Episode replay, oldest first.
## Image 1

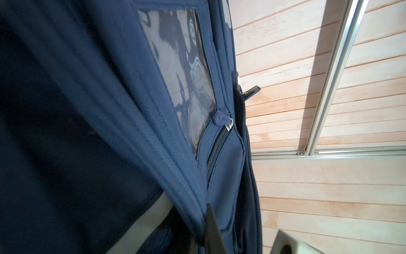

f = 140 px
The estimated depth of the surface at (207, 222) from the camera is 0.075 m.
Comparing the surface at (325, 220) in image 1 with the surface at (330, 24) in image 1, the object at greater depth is the surface at (325, 220) in image 1.
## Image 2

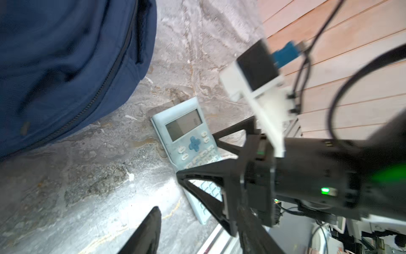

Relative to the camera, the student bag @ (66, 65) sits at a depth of 0.076 m.
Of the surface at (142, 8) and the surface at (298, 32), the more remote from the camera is the surface at (298, 32).
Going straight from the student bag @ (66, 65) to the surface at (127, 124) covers 0.099 m.
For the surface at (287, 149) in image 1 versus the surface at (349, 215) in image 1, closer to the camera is the surface at (349, 215) in image 1.
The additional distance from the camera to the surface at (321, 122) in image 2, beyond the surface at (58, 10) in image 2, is 0.439 m.
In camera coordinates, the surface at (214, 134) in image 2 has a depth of 0.236 m.
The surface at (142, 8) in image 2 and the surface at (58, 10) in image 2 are 0.089 m apart.
